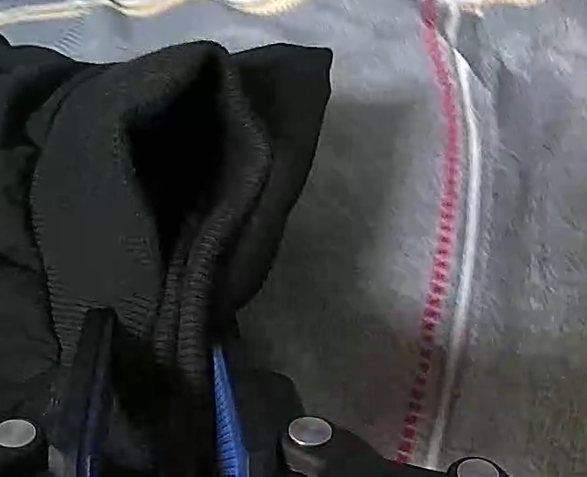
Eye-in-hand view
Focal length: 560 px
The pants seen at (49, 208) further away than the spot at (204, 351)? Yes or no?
yes
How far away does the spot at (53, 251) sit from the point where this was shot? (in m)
0.139 m
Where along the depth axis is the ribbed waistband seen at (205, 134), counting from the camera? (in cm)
14.1 cm
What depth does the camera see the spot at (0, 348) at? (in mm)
148 mm
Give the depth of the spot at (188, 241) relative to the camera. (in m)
0.129 m
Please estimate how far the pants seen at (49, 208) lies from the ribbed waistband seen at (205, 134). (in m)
0.047 m
